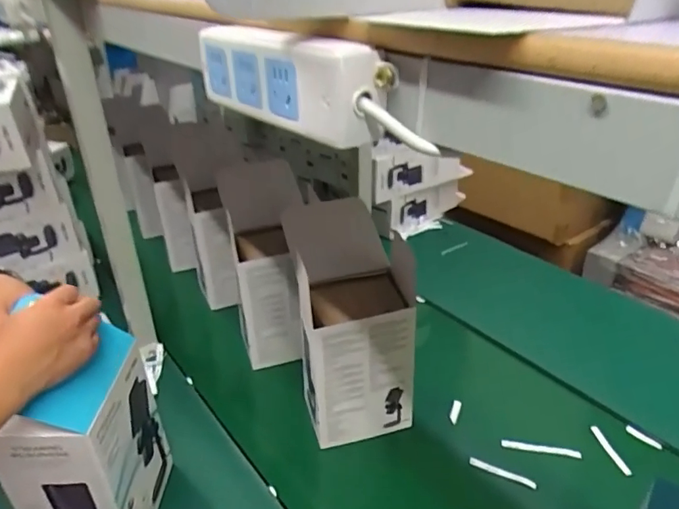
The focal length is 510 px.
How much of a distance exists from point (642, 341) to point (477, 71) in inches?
53.34

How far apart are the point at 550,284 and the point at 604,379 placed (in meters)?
0.34

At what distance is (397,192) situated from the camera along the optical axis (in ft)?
4.31

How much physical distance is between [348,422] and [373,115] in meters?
0.60

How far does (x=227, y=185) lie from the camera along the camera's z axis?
3.392 ft

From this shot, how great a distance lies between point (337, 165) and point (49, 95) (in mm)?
1456

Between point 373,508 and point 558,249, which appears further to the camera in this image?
point 558,249

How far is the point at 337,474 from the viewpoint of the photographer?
2.608ft

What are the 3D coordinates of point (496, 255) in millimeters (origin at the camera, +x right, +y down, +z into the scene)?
(411, 3, 1339)

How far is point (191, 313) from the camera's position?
4.291ft

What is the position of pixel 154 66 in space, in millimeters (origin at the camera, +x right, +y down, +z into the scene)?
(-620, -629, 1712)

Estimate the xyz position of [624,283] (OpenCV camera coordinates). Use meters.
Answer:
(0.792, 0.079, 1.420)

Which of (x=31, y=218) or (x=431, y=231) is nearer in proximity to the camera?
(x=31, y=218)

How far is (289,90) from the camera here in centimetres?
29.8

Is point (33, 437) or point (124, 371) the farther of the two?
point (124, 371)

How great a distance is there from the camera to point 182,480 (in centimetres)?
74.0

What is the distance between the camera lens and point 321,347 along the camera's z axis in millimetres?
688

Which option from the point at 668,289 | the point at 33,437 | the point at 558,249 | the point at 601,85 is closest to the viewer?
the point at 601,85

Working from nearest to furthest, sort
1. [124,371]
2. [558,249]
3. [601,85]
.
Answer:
[601,85], [124,371], [558,249]

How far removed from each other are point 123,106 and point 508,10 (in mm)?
1350

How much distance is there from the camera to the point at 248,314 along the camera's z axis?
89.7 cm

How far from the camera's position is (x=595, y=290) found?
1.30m

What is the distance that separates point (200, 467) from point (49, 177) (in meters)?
0.61
